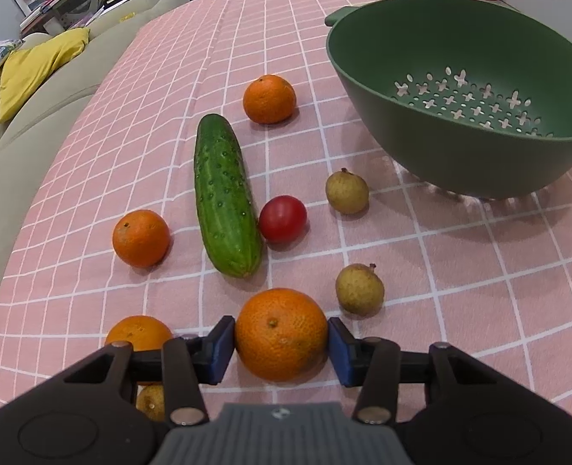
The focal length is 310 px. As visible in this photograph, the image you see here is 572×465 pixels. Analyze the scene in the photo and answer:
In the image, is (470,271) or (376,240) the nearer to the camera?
(470,271)

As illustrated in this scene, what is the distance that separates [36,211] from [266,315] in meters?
0.408

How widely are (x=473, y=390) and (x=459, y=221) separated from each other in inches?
5.70

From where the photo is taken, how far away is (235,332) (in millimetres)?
143

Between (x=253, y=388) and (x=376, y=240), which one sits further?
(x=376, y=240)

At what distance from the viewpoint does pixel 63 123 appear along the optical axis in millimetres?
525

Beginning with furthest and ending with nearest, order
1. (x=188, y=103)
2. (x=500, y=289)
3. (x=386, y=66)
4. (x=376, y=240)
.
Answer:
1. (x=188, y=103)
2. (x=386, y=66)
3. (x=376, y=240)
4. (x=500, y=289)

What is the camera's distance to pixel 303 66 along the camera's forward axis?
0.320 meters

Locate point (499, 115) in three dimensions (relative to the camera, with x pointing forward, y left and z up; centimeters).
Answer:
(21.5, -18.2, 10.2)

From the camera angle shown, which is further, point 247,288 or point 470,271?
point 247,288

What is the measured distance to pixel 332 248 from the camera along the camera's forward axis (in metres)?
0.194

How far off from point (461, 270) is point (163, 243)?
0.650ft

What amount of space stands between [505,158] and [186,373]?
0.501 ft

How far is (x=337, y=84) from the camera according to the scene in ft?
0.935

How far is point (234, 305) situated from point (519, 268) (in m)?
0.178

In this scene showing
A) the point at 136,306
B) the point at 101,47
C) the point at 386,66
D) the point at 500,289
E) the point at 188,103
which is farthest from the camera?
the point at 101,47

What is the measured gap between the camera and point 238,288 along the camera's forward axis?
0.645 feet

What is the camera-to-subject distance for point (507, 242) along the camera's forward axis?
163 mm

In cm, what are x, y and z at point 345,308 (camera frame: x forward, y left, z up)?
(15.9, -3.1, -3.9)

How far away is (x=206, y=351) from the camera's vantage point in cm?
10.1

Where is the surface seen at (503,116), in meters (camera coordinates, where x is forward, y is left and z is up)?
(0.213, -0.185, 0.101)

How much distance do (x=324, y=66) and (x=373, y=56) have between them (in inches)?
3.95

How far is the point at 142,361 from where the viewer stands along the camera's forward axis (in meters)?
0.085
